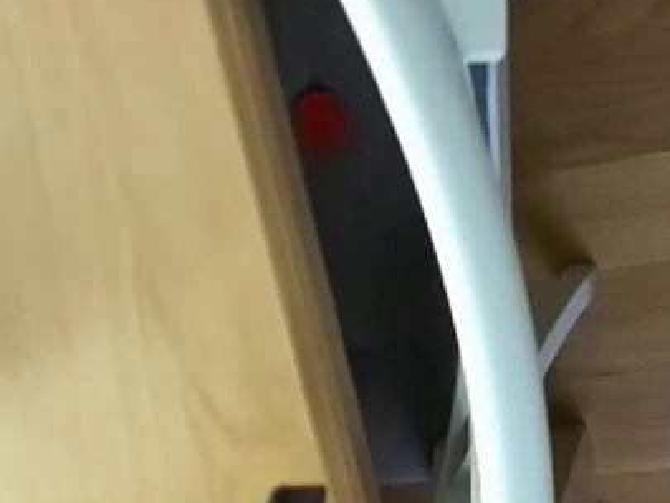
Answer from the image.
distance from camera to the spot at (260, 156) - 20.8 in
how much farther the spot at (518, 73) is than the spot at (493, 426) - 34.3 in
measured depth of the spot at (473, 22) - 12.9 in
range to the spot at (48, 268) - 22.0 in
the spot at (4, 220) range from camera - 22.1 in
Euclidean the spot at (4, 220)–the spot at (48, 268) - 1.1 in
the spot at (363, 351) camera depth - 31.9 in
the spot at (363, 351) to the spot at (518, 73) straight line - 19.5 in
